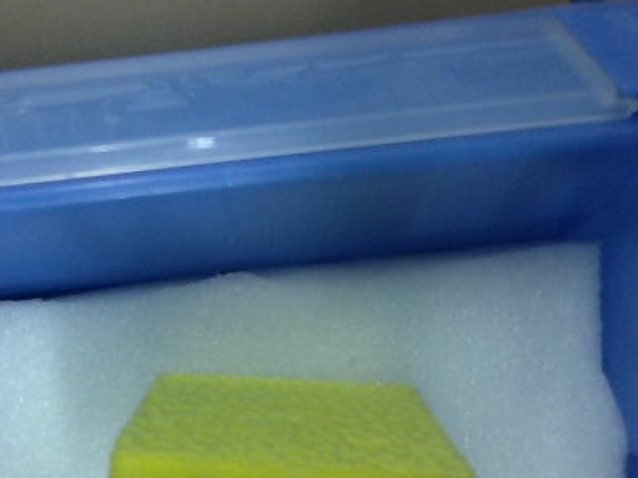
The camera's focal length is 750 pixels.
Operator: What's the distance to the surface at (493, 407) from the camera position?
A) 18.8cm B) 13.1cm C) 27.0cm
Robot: A
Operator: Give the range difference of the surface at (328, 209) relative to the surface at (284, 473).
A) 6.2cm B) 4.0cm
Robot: B
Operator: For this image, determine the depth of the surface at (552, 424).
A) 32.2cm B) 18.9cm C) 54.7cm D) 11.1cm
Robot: B
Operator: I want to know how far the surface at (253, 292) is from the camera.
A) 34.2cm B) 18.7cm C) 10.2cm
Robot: B
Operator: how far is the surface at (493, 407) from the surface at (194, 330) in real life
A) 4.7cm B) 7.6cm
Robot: B
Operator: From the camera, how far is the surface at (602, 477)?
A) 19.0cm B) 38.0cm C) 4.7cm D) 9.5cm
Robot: A
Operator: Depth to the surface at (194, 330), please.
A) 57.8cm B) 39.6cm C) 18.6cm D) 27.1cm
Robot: C
